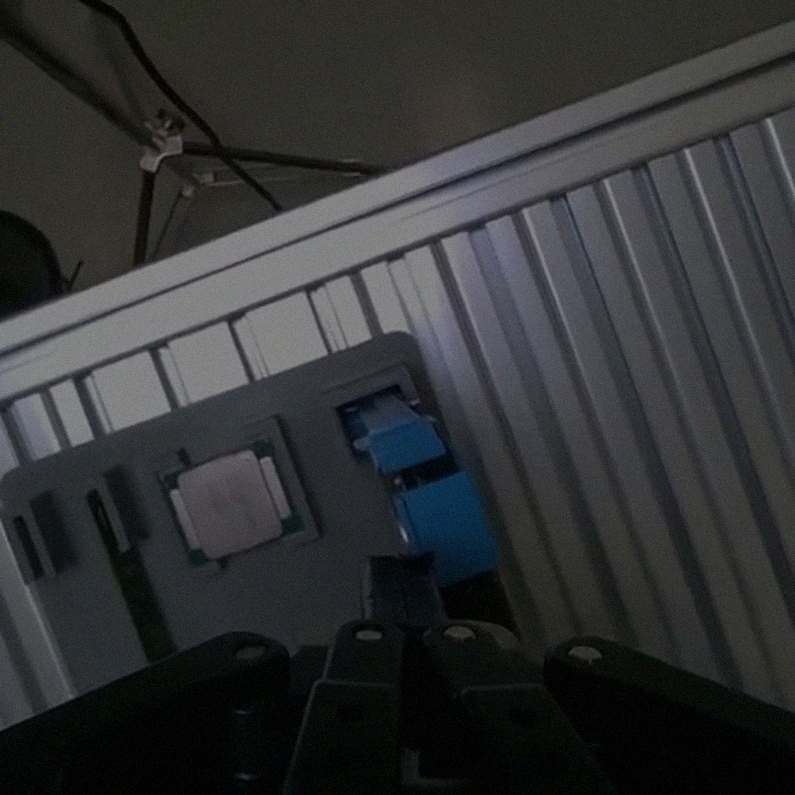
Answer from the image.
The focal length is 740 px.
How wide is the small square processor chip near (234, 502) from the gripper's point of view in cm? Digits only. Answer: 5.0
